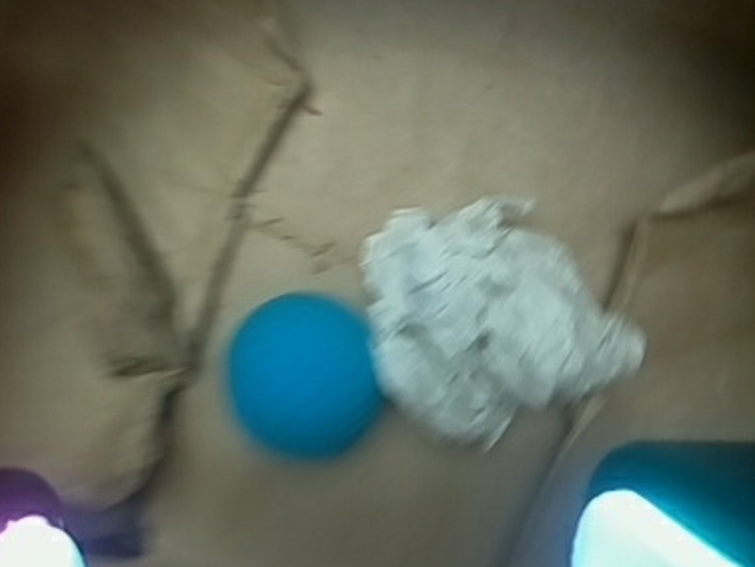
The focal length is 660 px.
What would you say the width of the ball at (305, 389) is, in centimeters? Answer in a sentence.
From the image, the width of the ball at (305, 389) is estimated at 3.5 cm.
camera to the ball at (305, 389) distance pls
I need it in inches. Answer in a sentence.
Along the camera's viewing axis, the ball at (305, 389) is 6.0 in out.
